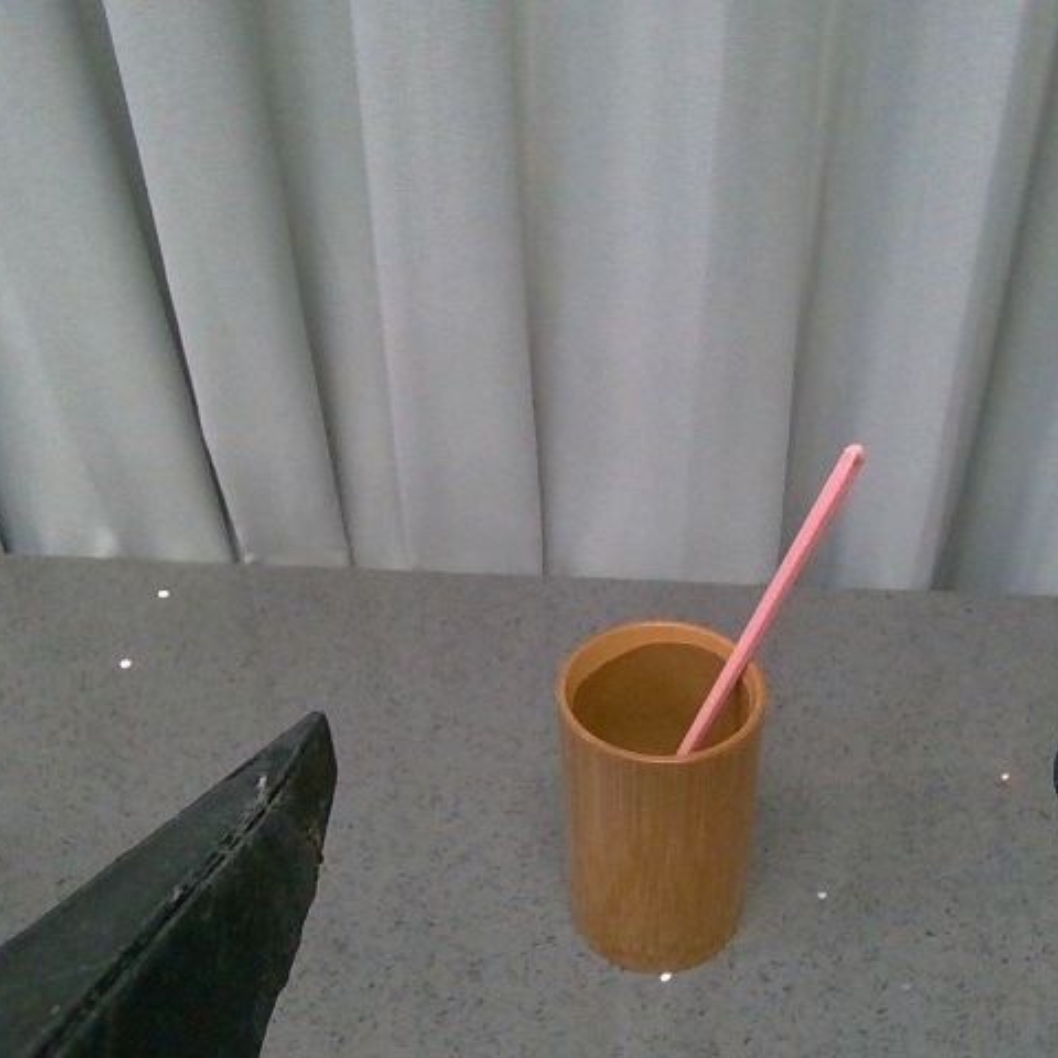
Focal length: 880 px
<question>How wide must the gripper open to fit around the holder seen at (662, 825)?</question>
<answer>I'd put it at 7.4 centimeters.</answer>
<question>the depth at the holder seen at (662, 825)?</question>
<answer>I'd say 32.8 centimeters.</answer>
